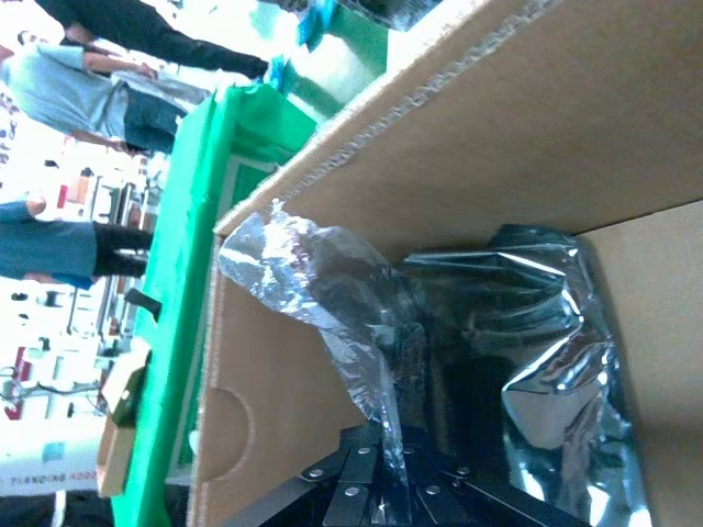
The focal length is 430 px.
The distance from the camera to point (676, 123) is 0.14 meters.
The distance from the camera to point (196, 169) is 1.04 meters.
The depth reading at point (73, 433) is 1.85 meters.
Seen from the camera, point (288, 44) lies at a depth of 2.72 meters.
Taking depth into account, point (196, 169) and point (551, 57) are 1.04 meters apart.
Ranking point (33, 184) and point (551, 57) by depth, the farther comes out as point (33, 184).
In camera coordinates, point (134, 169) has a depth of 6.30 meters.
